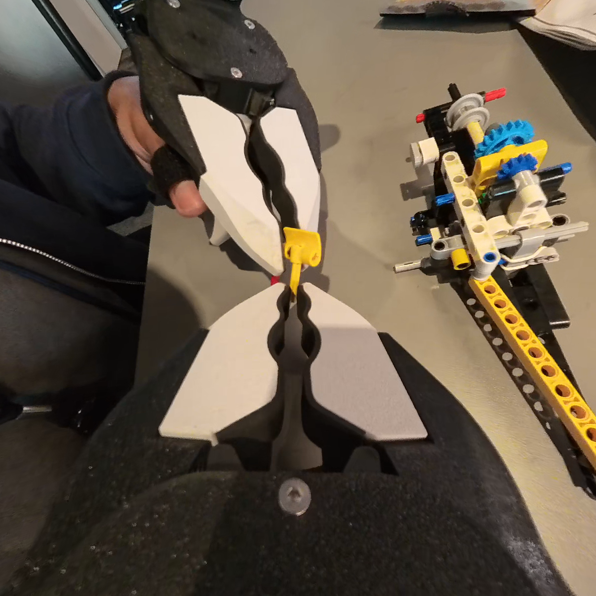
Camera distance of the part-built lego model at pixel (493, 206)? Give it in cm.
12.4 centimetres.

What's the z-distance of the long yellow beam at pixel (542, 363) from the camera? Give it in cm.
11.4 centimetres.

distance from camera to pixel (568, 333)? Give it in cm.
13.4 centimetres.

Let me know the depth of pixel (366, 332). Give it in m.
0.096 metres.

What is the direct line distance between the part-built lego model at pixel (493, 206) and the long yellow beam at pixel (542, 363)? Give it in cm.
6.9 centimetres.

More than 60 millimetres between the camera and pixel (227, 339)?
Yes.

